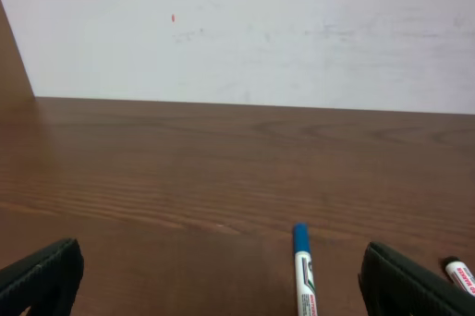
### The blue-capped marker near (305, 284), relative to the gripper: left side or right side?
Right

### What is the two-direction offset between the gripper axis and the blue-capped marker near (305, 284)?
Right: 2.9 inches / down: 5.4 inches

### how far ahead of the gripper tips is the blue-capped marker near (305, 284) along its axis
4.1 inches

